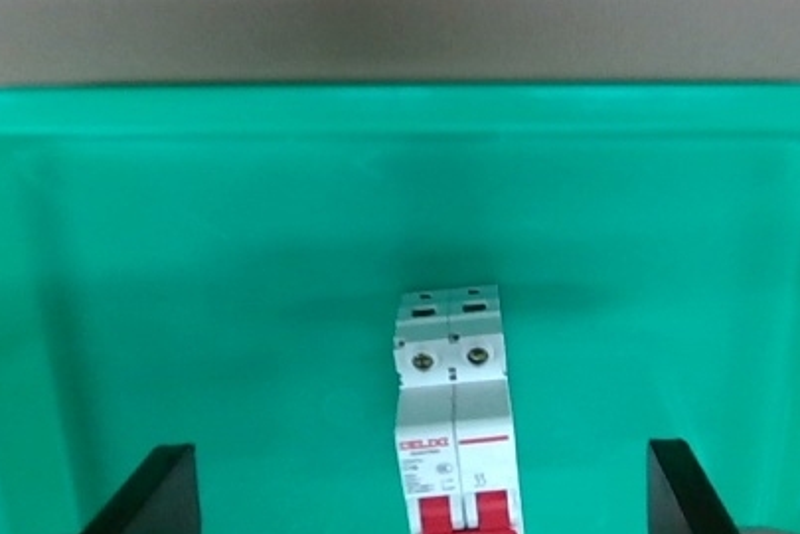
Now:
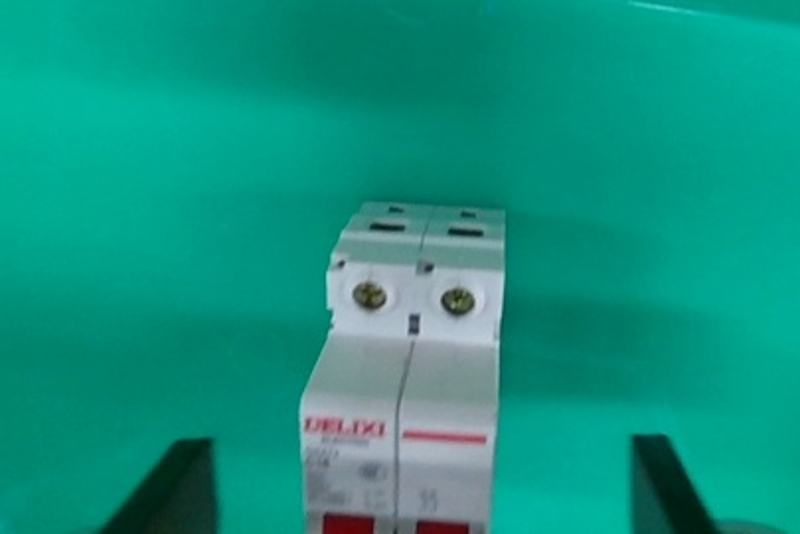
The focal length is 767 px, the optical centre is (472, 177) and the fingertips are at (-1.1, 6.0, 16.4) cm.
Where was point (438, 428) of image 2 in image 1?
[479, 435]
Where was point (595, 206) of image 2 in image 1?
[555, 272]
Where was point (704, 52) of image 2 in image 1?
[612, 164]
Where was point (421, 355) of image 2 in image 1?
[461, 391]
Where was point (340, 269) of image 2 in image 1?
[402, 348]
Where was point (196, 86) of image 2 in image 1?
[280, 238]
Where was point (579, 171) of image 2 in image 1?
[541, 251]
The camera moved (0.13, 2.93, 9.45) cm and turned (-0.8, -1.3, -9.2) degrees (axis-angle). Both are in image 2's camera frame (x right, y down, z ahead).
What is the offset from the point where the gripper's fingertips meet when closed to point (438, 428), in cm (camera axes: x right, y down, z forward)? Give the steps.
Same point in image 1: (479, 435)
Lens distortion: small
Corrected for the turn = (479, 435) rotated by (0.8, 1.3, 9.2) degrees = (456, 422)
Disparity in x = 456 - 438 = 18 px
Pixels from centre = 456 - 472 = -16 px
Depth = (focal length * move right - pixels from centre * move ahead) / disparity = (767 * 0.13 - (-16) * 9.45) / 18 = (99.71 - (-151.2)) / 18 = 250.91 / 18 = 13.9 cm
Right of the camera = (x - centre x) * depth / focal length = (438 - 472) * 13.9 / 767 = -0.6 cm
Down from the camera = (y - centre y) * depth / focal length = (428 - 177) * 13.9 / 767 = 4.5 cm
From the fingertips = (right, down, depth) - fingertips = (-0.6, 4.5, 13.9) - (-1.1, 6.0, 16.4) = (0.5, -1.5, -2.5) cm
Would closing now pinch that exact spot? maybe
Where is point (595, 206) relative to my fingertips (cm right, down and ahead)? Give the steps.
Same point in image 1: (555, 272)
Lens distortion: small
Corrected for the turn = (555, 272) rotated by (0.8, 1.3, 9.2) degrees = (557, 275)
Disparity in y = 275 - 206 = 69 px
Pixels from centre = 275 - 177 = 98 px
Depth = (focal length * move down - pixels from centre * move ahead) / disparity = (767 * 2.93 - 98 * 9.45) / 69 = (2247.31 - 926.1) / 69 = 1321.21 / 69 = 19.1 cm
Right of the camera = (x - centre x) * depth / focal length = (595 - 472) * 19.1 / 767 = 3.1 cm
Down from the camera = (y - centre y) * depth / focal length = (206 - 177) * 19.1 / 767 = 0.7 cm
From the fingertips = (right, down, depth) - fingertips = (3.1, 0.7, 19.1) - (-1.1, 6.0, 16.4) = (4.2, -5.3, 2.7) cm
Would closing now pinch that exact spot? no
